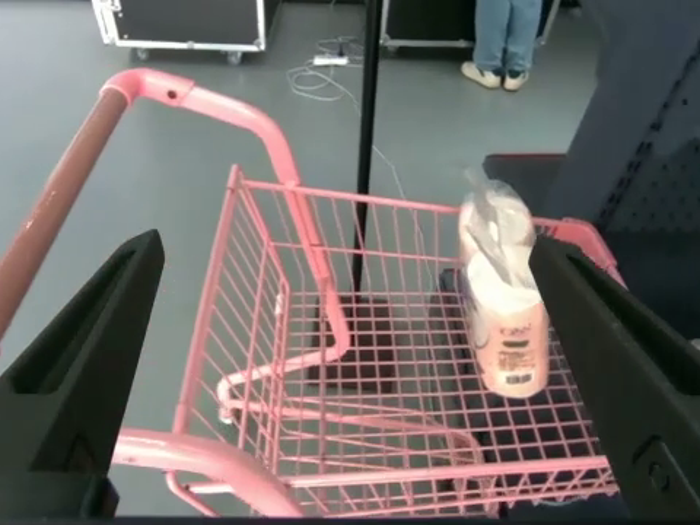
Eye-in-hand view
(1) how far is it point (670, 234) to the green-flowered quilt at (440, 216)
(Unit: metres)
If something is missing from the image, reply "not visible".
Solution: not visible
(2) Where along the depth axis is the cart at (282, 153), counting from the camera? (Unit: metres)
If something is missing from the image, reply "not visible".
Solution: 0.59
